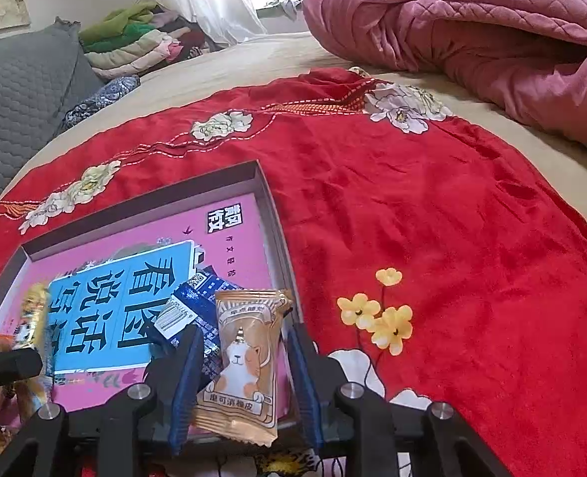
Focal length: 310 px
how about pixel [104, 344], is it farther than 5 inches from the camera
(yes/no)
yes

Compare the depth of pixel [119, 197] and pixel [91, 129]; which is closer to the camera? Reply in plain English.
Pixel [119, 197] sits closer.

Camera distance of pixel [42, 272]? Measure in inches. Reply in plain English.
It's roughly 9.9 inches from the lens.

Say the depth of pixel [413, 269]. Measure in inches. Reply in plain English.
The camera is 7.2 inches from pixel [413, 269].

